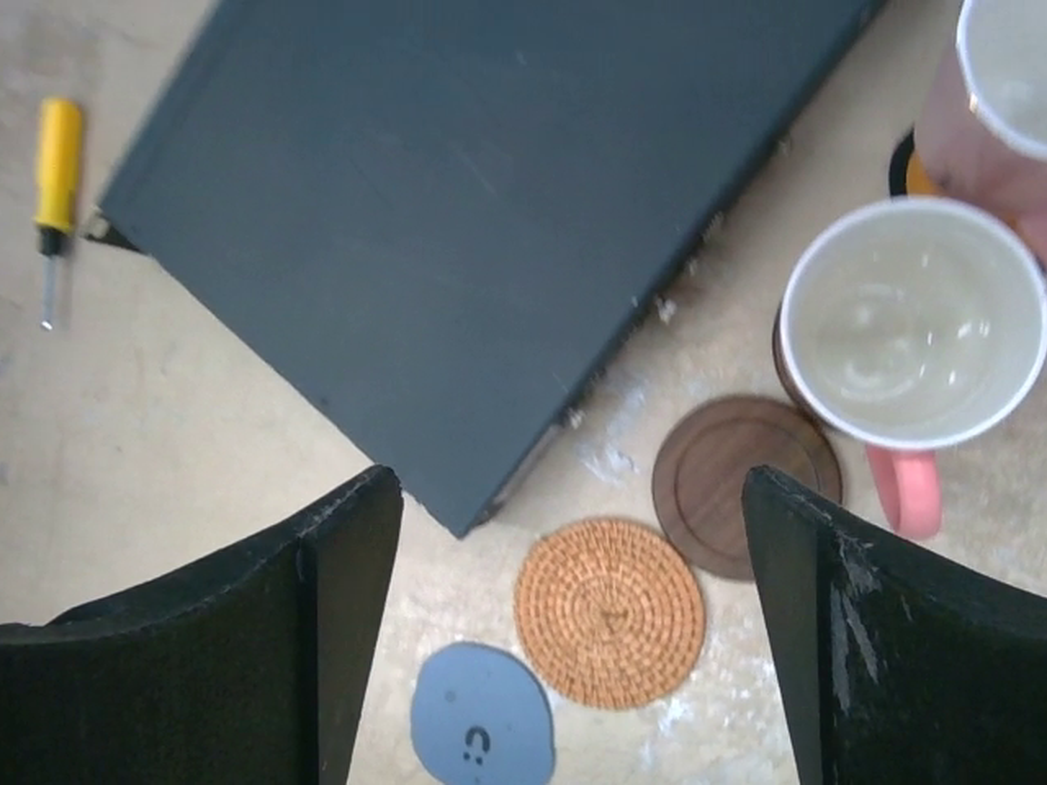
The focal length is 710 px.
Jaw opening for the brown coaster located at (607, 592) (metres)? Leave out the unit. 0.096
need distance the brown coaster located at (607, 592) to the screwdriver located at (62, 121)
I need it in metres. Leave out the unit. 0.446
